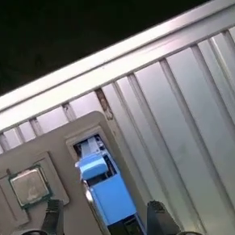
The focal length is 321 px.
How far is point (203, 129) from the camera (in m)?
0.359
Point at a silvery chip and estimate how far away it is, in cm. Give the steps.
Position in the image: (29, 187)
Endpoints: (23, 171), (36, 202)
Apparent size = √((36 − 23)² + (202 − 171)²) = 34 px
True size ≈ 3.6 cm
Depth = focal length × true size / apparent size = 321 × 3.6 / 34 = 34.0 cm
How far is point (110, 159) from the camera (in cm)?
20.8
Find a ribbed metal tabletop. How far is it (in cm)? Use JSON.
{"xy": [229, 100], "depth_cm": 36.1}
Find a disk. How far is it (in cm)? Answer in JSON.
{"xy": [105, 195], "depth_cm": 19.6}
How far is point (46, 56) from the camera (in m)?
1.194
